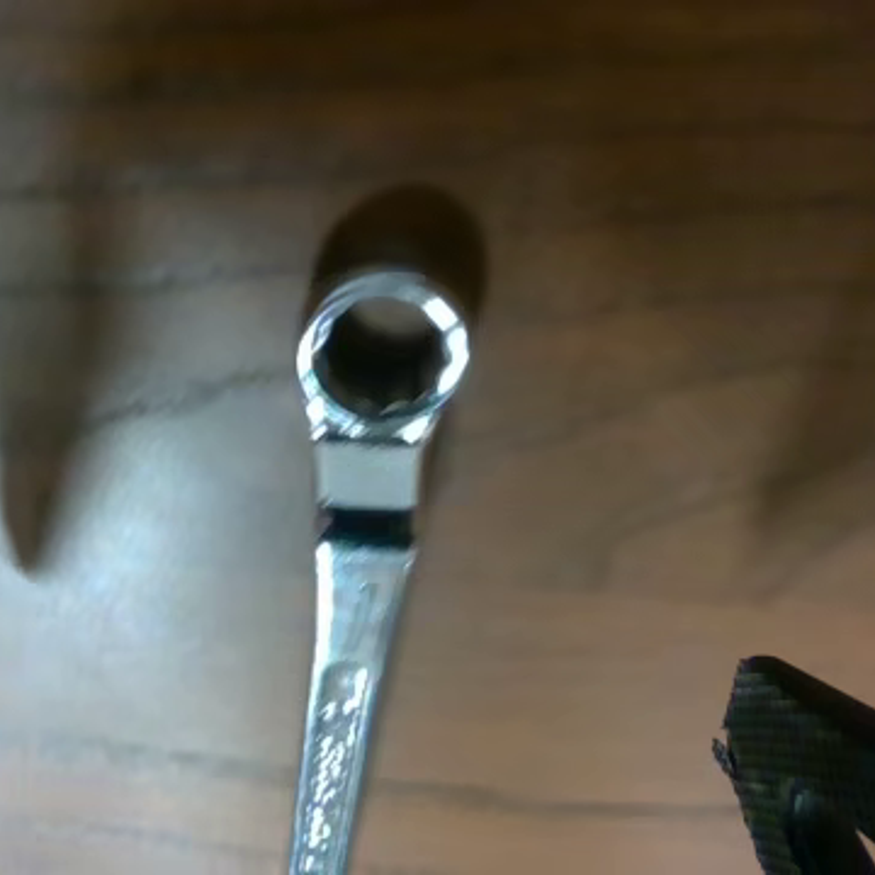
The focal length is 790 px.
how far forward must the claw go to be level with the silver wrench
0.013 metres

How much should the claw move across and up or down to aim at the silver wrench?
right by 0.005 metres; up by 0.043 metres

